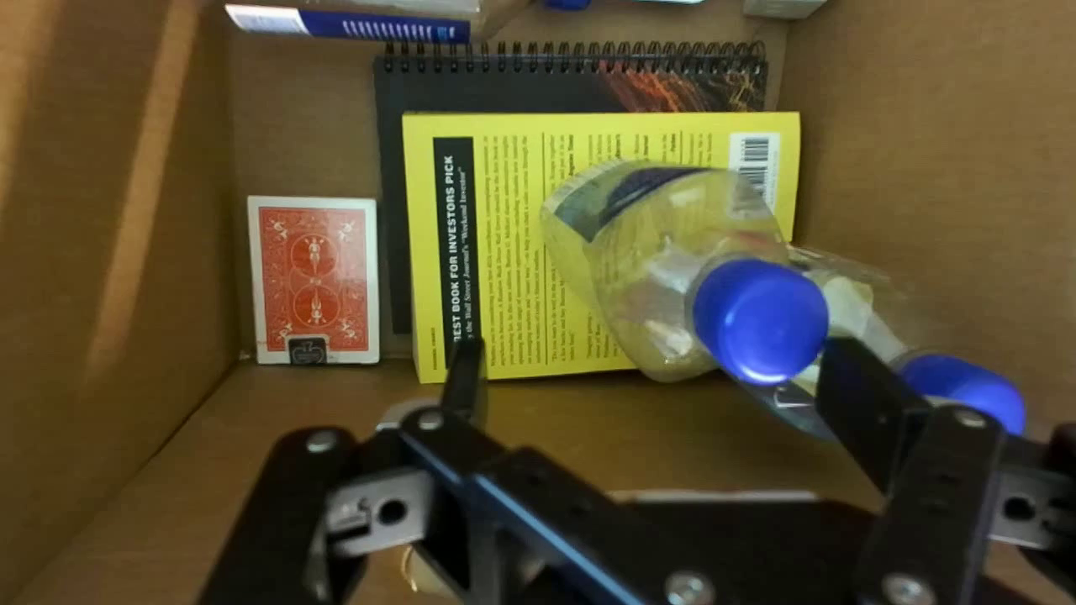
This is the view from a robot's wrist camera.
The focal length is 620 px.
Along the viewing direction, how far away is the red card deck near (312, 232), in centimetres? ~32.7 cm.
For my lab report, what is the width of the red card deck near (312, 232), in centimetres? ~6.4 cm.
Sanity check: how long is the red card deck near (312, 232) really, in centimetres? ~9.1 cm.
Give me the width of the blue cap near (760, 313), please. [centimetres] ~3.4 cm.
